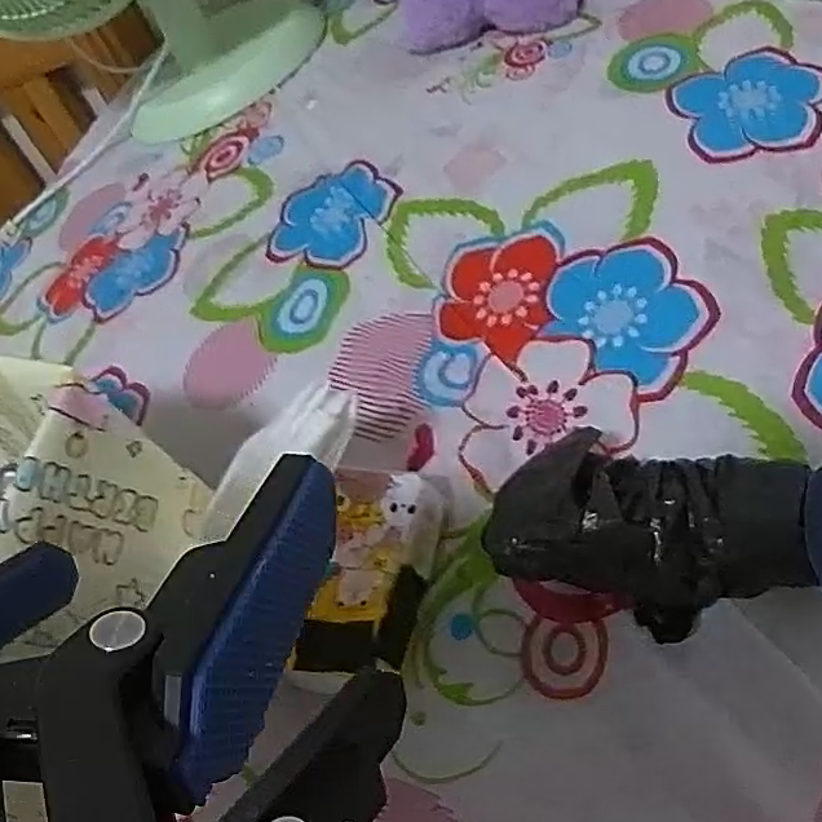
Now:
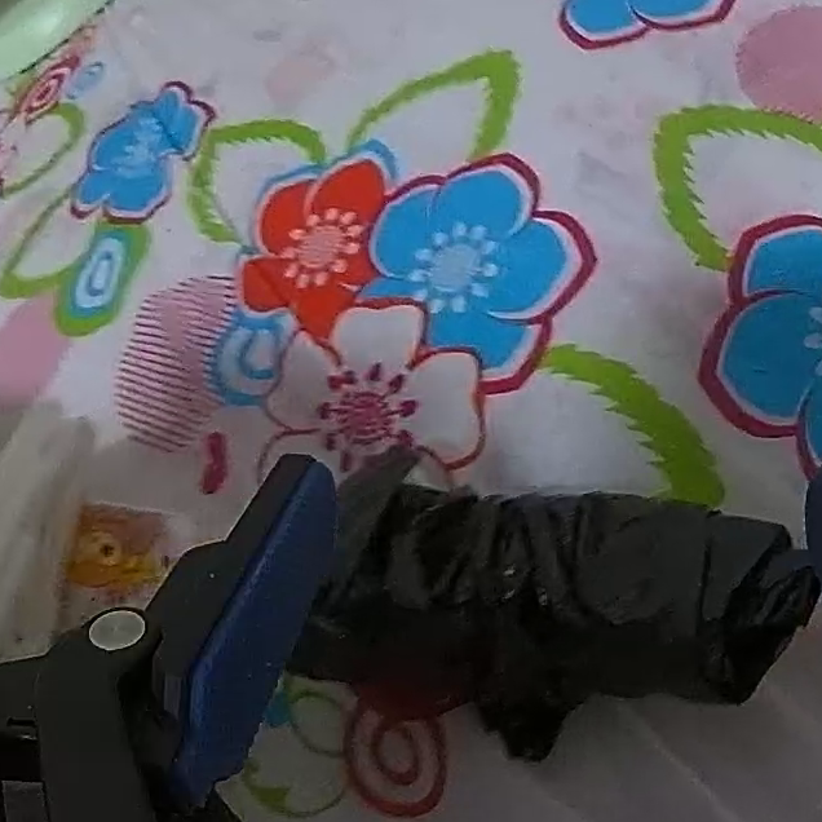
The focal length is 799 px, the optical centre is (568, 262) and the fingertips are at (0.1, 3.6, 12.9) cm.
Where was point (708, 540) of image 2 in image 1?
[803, 489]
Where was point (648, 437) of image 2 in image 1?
[756, 432]
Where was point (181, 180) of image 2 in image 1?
[377, 239]
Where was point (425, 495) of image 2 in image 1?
[609, 456]
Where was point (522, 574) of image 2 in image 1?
[679, 504]
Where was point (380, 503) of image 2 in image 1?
[568, 468]
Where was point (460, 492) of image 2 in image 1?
[625, 460]
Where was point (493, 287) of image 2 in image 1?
[643, 330]
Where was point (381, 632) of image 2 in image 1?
[559, 558]
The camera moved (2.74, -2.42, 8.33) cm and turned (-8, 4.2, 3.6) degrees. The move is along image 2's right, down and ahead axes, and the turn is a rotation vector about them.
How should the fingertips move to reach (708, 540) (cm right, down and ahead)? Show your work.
Same point in image 1: (803, 489)
Lens distortion: large, but it has little effect on this depth
Without the rotation = (803, 489) rotated by (8, -4.2, -3.6) degrees = (745, 357)
Shift in y = 357 - 540 = -183 px
Pixels from centre = 357 - 262 = 95 px
Depth = (focal length · move down - pixels from centre · move ahead) / shift = (799 · (-2.42) - 95 · 8.33) / (-183) = (-1933.58 - 791.35) / (-183) = -2724.93 / (-183) = 14.9 cm
Right of the camera ≈ 2.8 cm
Down from the camera ≈ 5.5 cm
Offset = (right, down, depth) - fingertips = (2.8, 5.5, 14.9) - (0.1, 3.6, 12.9) = (2.7, 1.9, 2.0) cm
Between the fingers? no
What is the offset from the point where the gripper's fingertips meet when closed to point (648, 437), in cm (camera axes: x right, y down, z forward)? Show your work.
Same point in image 1: (756, 432)
Lens distortion: small
Without the rotation = (756, 432) rotated by (8, -4.2, -3.6) degrees = (699, 307)
Shift in y = 307 - 437 = -130 px
Pixels from centre = 307 - 262 = 45 px
Depth = (focal length · move down - pixels from centre · move ahead) / shift = (799 · (-2.42) - 45 · 8.33) / (-130) = (-1933.58 - 374.85) / (-130) = -2308.43 / (-130) = 17.8 cm
Right of the camera = (x - centre x) · depth / focal length = (648 - 568) · 17.8 / 799 = 1.8 cm
Down from the camera = (y - centre y) · depth / focal length = (437 - 262) · 17.8 / 799 = 3.9 cm
Offset = (right, down, depth) - fingertips = (1.8, 3.9, 17.8) - (0.1, 3.6, 12.9) = (1.7, 0.3, 4.9) cm
Between the fingers? no
